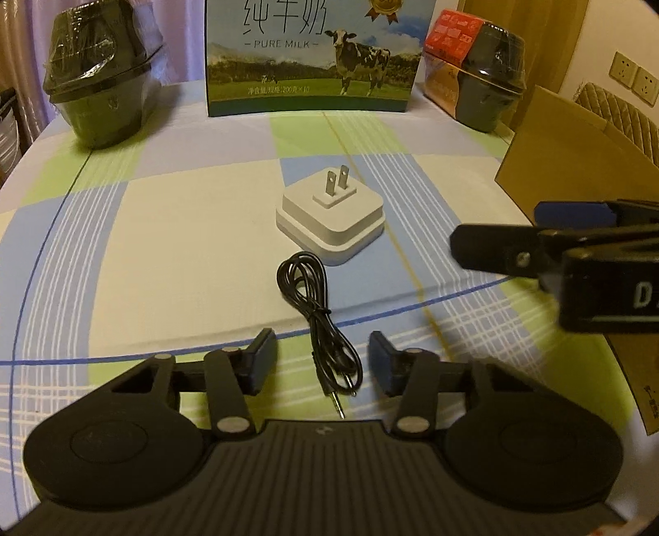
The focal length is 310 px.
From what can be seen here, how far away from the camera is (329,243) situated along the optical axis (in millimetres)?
191

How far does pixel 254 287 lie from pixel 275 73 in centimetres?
25.9

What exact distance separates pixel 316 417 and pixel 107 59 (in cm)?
33.7

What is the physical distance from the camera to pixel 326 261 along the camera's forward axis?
0.647 ft

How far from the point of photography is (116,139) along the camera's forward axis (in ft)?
0.872

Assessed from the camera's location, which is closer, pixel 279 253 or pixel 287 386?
pixel 287 386

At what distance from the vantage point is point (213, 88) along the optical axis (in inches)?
11.42

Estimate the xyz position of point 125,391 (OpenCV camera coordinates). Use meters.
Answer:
(-0.058, 0.038, 0.071)

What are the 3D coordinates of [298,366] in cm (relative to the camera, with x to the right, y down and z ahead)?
(-1.3, 5.5, 15.5)

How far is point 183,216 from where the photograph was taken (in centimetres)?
21.3

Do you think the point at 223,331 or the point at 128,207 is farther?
the point at 128,207

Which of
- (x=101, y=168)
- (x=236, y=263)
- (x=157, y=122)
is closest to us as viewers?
(x=236, y=263)

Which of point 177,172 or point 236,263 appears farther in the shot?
point 177,172

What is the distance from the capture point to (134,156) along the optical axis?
0.845 ft

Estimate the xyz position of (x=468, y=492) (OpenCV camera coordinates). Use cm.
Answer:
(2.6, 4.0, 3.8)

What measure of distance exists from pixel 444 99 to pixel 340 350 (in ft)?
1.448

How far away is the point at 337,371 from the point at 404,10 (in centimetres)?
38.5

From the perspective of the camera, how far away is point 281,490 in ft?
0.139

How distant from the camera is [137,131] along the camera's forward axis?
288mm

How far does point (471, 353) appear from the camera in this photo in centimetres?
17.0

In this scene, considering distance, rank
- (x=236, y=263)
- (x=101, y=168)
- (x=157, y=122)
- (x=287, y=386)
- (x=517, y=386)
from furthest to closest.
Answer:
(x=157, y=122), (x=101, y=168), (x=236, y=263), (x=287, y=386), (x=517, y=386)

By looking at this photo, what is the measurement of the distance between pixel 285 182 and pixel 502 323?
202 mm

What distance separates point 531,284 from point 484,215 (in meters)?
0.082
